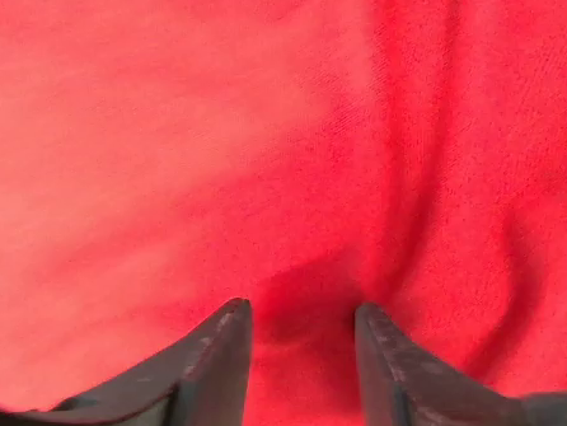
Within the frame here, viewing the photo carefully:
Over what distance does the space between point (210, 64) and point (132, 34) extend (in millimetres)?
25

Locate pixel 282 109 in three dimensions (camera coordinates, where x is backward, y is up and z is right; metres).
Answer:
(-0.145, 0.029, 0.000)

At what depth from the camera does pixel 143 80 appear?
0.156 metres

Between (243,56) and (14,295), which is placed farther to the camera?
(14,295)

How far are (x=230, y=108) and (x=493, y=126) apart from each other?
0.074m

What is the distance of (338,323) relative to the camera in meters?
0.148

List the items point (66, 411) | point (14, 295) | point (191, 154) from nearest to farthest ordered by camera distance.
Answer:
1. point (66, 411)
2. point (191, 154)
3. point (14, 295)

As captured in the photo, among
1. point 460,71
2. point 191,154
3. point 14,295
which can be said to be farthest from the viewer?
point 14,295

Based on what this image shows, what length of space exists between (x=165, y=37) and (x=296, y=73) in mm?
41

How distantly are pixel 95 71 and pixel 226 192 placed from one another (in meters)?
0.054

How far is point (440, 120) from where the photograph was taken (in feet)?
0.443

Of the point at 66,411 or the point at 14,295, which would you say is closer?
the point at 66,411

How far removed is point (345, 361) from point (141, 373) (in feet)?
0.241

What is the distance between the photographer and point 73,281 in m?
0.172

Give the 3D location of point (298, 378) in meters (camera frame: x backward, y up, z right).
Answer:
(-0.150, -0.051, 0.005)

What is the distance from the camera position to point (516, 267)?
0.136m

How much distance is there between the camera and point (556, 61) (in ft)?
0.414

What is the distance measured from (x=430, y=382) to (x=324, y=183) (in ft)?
0.226

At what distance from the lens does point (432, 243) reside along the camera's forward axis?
0.139 metres

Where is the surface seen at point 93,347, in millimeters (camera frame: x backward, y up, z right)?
(-171, -46, -64)

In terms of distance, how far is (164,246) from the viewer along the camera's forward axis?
0.529 feet

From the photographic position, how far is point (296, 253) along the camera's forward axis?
5.77 inches
